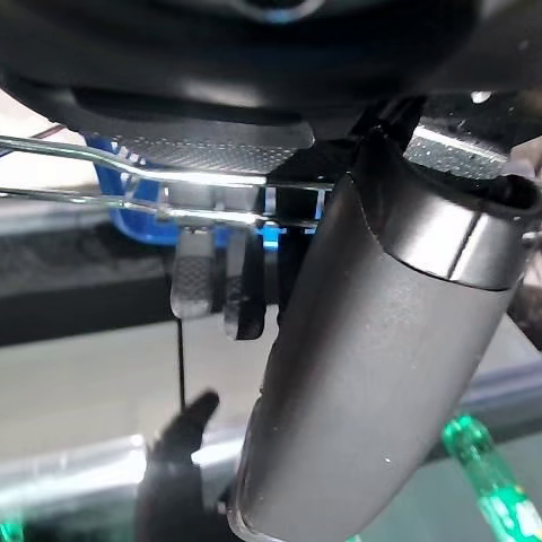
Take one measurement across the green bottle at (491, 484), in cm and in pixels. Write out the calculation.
Physical size ≈ 5.0 cm
Edges: (477, 493), (511, 474)
Size in pixels = √((511 − 477)² + (493 − 474)²) = 39 px
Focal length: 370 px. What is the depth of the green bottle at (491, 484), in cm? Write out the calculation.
Depth = focal length × physical size / size in pixels = 370 × 5.0 / 39 = 47.4 cm
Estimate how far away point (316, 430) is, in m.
0.087
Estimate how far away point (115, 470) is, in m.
0.394
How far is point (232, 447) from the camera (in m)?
0.414
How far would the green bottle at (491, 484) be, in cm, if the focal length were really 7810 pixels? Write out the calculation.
Depth = focal length × physical size / size in pixels = 7810 × 5.0 / 39 = 1001.3 cm
